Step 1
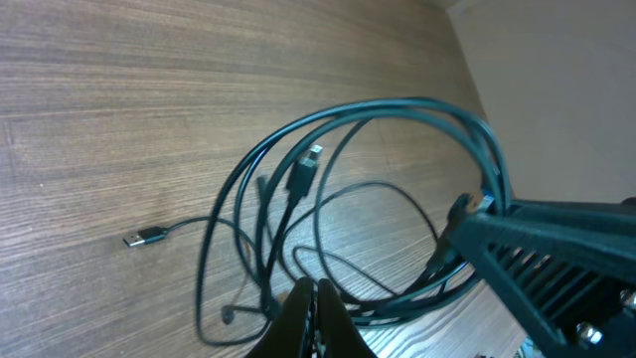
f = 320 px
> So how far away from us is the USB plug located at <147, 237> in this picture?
Looks like 27.5 centimetres.
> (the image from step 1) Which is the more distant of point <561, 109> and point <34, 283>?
Point <561, 109> is more distant.
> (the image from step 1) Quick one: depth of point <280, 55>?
It's roughly 43.2 centimetres from the lens.
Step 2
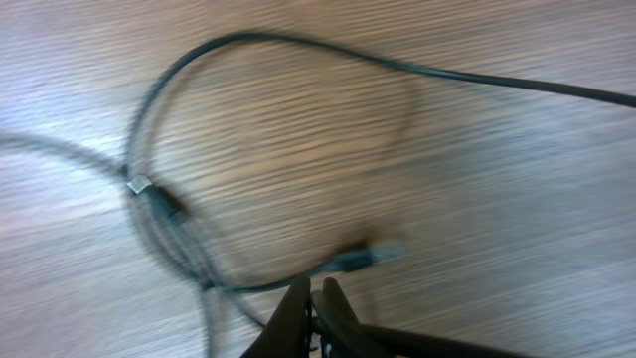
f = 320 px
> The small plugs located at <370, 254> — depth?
Its depth is about 15.8 centimetres.
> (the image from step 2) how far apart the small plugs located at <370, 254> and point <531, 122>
About 10.6 centimetres apart.
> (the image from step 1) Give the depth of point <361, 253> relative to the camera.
It's 42.8 centimetres away.
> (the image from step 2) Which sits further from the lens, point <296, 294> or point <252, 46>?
Point <252, 46> is the more distant one.
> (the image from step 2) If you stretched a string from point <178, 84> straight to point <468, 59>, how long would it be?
It comes to 13.8 centimetres.
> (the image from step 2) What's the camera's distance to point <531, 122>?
Somewhere near 16.2 centimetres.
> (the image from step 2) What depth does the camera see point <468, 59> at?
15.7 centimetres from the camera.
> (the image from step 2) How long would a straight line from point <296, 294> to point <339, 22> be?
Best guess: 12.4 centimetres.
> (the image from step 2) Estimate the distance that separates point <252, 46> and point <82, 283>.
It comes to 13.2 centimetres.
